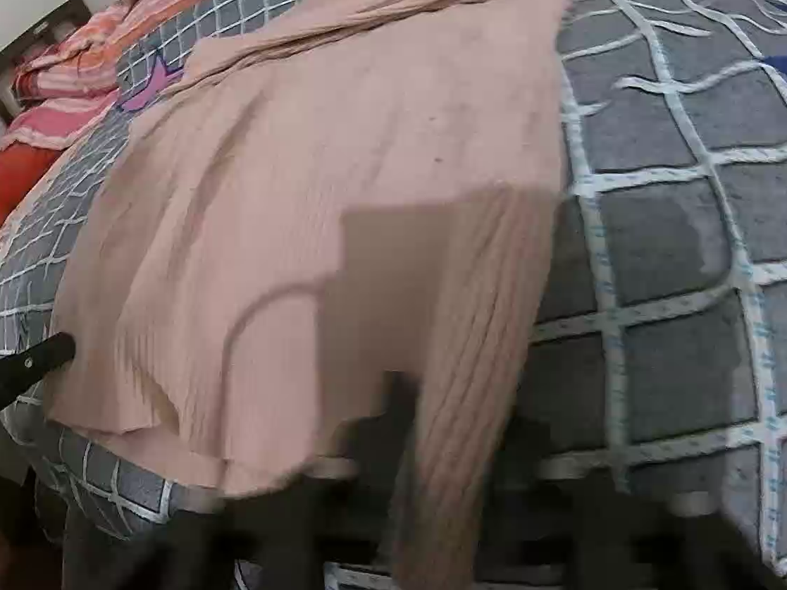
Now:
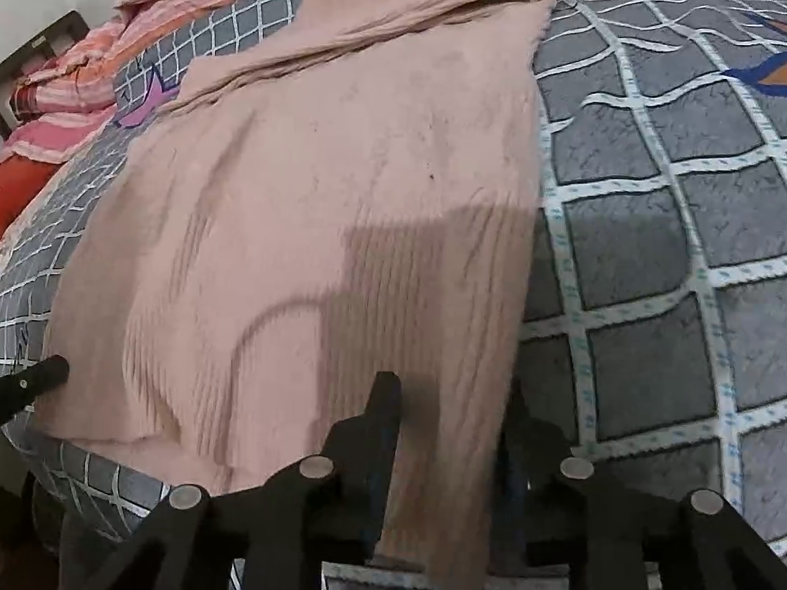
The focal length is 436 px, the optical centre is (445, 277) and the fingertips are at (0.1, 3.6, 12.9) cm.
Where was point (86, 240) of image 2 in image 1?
[86, 226]
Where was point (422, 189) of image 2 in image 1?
[434, 175]
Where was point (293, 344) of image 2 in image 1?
[288, 333]
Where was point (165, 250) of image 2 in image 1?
[164, 236]
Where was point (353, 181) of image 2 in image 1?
[361, 165]
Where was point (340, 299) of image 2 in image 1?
[339, 288]
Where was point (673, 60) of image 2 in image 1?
[706, 45]
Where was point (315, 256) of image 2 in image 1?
[317, 243]
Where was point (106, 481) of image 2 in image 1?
[105, 477]
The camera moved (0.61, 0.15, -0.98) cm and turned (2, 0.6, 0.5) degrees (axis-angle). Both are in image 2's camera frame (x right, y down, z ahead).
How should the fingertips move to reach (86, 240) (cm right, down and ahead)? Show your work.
Same point in image 1: (86, 226)
Lens distortion: too large to triangulate
Depth by eye: about 21.7 cm
Right of the camera: about -24.1 cm
Down from the camera: about -2.5 cm
Offset = (right, down, depth) - fingertips = (-24.1, -2.5, 21.7) - (0.1, 3.6, 12.9) = (-24.2, -6.1, 8.8) cm
Between the fingers? no
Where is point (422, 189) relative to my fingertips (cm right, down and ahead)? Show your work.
Same point in image 1: (434, 175)
Lens distortion: small
Without the rotation = (434, 175) rotated by (-2, -0.6, -0.5) degrees = (429, 191)
Disparity in x = 429 - 422 = 7 px, too small to triangulate
Depth by eye: about 14.3 cm
Right of the camera = (x - centre x) * depth / focal length = (422 - 445) * 14.3 / 436 = -0.8 cm
Down from the camera = (y - centre y) * depth / focal length = (189 - 277) * 14.3 / 436 = -2.9 cm
Offset = (right, down, depth) - fingertips = (-0.8, -2.9, 14.3) - (0.1, 3.6, 12.9) = (-0.9, -6.5, 1.4) cm
Between the fingers? no
